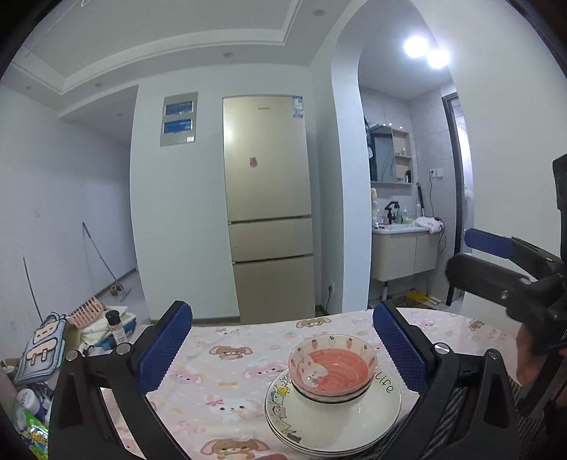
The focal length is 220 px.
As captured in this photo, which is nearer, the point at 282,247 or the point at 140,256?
the point at 282,247

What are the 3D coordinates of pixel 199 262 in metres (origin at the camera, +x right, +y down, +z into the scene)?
(-0.727, 0.202, 1.795)

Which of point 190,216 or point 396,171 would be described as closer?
point 190,216

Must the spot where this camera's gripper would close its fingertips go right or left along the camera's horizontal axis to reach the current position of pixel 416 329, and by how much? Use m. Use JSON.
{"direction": "right", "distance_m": 0.059}

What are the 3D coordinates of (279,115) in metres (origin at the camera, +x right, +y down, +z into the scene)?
(-0.024, -0.786, 1.233)

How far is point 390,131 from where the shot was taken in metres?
1.862

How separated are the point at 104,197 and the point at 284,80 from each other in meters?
3.021

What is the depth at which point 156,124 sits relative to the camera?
1513mm

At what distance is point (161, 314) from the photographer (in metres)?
1.790

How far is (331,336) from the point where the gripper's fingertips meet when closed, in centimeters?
23.2

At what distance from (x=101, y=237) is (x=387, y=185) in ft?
12.550

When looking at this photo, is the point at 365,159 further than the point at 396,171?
No

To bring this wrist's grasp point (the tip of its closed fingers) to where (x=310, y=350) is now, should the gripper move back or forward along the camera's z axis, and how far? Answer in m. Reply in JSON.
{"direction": "forward", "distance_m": 0.176}

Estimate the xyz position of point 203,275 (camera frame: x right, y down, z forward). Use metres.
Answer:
(-0.707, 0.327, 1.820)

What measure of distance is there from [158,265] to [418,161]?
9.492ft

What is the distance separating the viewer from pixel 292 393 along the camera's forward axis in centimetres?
29.4

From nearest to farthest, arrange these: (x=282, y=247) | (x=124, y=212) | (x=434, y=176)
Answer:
1. (x=282, y=247)
2. (x=434, y=176)
3. (x=124, y=212)

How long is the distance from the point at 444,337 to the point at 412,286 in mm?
2206

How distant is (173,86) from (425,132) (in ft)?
8.630

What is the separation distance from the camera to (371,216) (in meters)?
1.570

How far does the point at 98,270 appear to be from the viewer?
2290 millimetres

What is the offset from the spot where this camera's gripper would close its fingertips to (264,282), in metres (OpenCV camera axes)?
(-0.119, 0.242, 1.239)

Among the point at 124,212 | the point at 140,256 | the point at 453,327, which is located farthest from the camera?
the point at 124,212

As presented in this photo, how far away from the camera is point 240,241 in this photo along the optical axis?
1309 millimetres

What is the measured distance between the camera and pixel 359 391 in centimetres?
20.6

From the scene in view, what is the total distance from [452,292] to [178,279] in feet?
8.897

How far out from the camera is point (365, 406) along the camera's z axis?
0.841 ft
